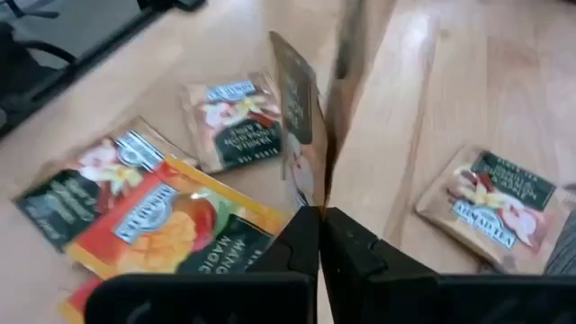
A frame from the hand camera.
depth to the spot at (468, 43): 270 millimetres
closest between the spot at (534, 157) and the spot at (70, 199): The spot at (70, 199)
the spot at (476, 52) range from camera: 263 millimetres
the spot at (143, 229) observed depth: 133 millimetres
